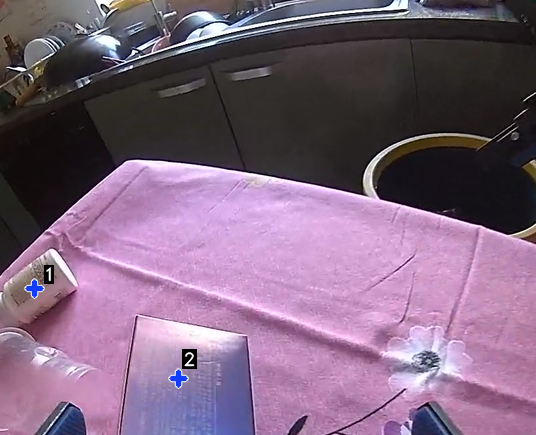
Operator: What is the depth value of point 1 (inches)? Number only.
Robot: 12.3
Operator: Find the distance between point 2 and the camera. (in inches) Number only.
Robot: 5.8
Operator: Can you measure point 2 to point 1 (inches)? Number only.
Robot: 9.5
